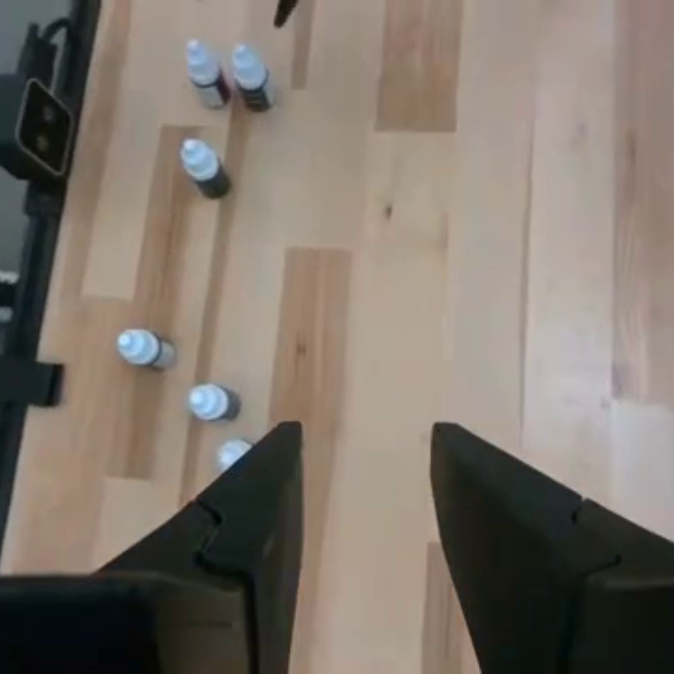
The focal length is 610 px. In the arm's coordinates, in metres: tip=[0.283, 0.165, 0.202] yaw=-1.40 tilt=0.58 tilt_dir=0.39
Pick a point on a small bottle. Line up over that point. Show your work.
Small bottle: at (201, 160)
Going straight down, the gripper lands at: (387, 459)
Gap right in the image ≈ -0.095 m
Gap up in the image ≈ 0.156 m
Image right, in the arm's axes = (cos(yaw), sin(yaw)) = (cos(-1.40), sin(-1.40)) = (0.170, -0.985)
Image up, in the arm's axes = (-sin(yaw), cos(yaw)) = (0.985, 0.170)
Move = gap right * image right + gap up * image up = -0.095 * (0.170, -0.985) + 0.156 * (0.985, 0.170) = (0.138, 0.120) m
Goal = tip + move = (0.283, 0.165) + (0.138, 0.120) = (0.421, 0.285) m
Distance to move = sqrt(0.138^2 + 0.120^2) = 0.183 m
Lined up to begin with (within 0.02 m)? 0.183 >= 0.02, so no
